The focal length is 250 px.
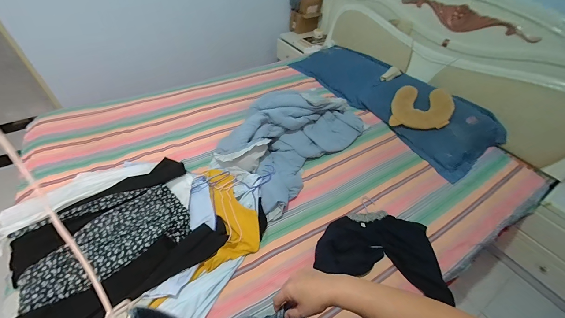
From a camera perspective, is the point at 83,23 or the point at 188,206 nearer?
the point at 188,206

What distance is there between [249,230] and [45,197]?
0.79 meters

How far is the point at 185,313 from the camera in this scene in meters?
0.76

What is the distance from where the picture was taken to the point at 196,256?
0.86 metres

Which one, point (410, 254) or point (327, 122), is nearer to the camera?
point (410, 254)

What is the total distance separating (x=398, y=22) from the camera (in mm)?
2038

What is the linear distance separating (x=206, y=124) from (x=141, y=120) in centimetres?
47.1

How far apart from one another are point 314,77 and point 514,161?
1.39 m

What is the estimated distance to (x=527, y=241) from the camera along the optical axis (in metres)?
1.30

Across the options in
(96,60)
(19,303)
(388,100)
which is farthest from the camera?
(96,60)

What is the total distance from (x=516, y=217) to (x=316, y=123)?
103.7 centimetres

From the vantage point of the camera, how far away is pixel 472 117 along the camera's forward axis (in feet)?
4.63

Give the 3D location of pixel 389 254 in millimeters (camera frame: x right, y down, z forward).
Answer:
(408, 364, 945)

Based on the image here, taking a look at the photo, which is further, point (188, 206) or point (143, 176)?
point (143, 176)

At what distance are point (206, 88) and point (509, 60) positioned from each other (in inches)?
75.25

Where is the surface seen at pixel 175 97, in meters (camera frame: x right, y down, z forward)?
(-0.728, -0.422, 1.687)

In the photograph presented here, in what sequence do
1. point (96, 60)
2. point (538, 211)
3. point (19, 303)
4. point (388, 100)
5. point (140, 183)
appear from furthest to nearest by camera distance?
1. point (96, 60)
2. point (388, 100)
3. point (538, 211)
4. point (140, 183)
5. point (19, 303)

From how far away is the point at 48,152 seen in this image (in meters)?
1.24

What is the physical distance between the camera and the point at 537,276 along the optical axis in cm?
133.8

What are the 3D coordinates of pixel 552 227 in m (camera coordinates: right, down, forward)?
(1.291, 0.329, 1.182)

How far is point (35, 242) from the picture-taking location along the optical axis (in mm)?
873

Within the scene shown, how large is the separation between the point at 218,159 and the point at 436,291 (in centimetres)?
100.2

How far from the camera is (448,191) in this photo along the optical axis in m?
1.29
